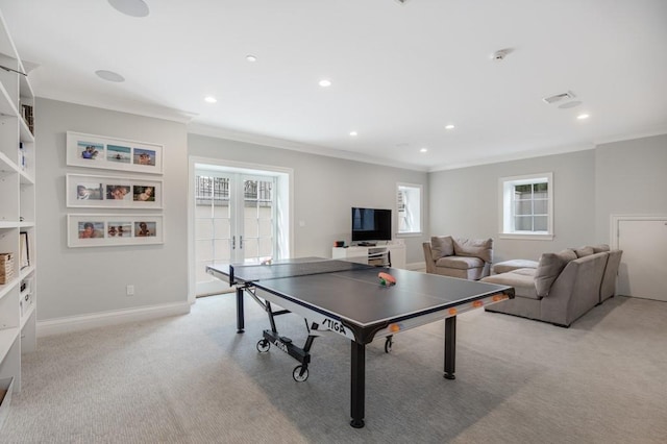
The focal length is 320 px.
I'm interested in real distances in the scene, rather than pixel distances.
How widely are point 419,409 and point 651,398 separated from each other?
1.59 metres

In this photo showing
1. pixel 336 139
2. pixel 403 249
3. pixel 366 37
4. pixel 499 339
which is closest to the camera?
pixel 366 37

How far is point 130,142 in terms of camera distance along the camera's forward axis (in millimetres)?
3807

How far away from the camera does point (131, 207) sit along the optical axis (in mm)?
3816

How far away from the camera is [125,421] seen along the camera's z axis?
1961 millimetres

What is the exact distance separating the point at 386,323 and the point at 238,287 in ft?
6.42

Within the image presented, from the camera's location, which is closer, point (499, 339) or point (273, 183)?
point (499, 339)

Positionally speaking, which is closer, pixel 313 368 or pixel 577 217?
pixel 313 368

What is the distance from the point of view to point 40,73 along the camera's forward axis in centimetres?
301

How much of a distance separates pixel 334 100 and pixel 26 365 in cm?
381

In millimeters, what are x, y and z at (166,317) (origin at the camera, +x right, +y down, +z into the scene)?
(-2085, 1189, 4016)

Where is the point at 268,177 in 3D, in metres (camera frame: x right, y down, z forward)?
(-1.18, -0.81, 5.86)

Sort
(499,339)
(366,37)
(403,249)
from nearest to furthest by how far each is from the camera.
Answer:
(366,37) < (499,339) < (403,249)

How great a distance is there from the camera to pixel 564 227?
238 inches

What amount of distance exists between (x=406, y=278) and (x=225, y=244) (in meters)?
3.54

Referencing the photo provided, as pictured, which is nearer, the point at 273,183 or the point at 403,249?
the point at 273,183

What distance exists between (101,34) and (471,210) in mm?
7095

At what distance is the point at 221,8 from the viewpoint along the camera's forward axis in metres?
2.12

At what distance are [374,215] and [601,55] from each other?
4.62 m

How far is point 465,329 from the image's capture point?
3.56m

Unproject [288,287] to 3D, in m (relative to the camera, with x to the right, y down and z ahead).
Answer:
(-0.34, 0.48, 2.38)

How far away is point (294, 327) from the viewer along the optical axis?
11.8 ft

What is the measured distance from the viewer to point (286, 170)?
5.65 meters
